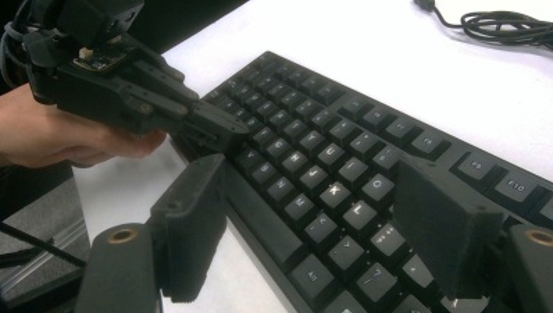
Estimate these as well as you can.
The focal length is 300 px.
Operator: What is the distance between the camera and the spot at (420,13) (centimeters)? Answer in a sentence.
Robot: That's 30.0 centimeters.
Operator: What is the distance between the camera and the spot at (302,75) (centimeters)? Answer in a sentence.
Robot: That's 25.2 centimeters.
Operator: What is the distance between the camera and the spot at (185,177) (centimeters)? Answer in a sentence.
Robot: That's 8.6 centimeters.
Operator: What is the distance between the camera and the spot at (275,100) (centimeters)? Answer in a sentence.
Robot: That's 24.5 centimeters.
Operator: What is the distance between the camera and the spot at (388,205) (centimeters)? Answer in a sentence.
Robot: That's 15.6 centimeters.
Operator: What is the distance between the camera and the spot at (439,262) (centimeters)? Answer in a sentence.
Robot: That's 7.6 centimeters.
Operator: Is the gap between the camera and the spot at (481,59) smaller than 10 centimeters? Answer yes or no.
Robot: No.
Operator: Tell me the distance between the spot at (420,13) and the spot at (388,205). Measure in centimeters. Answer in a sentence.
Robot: They're about 24.0 centimeters apart.
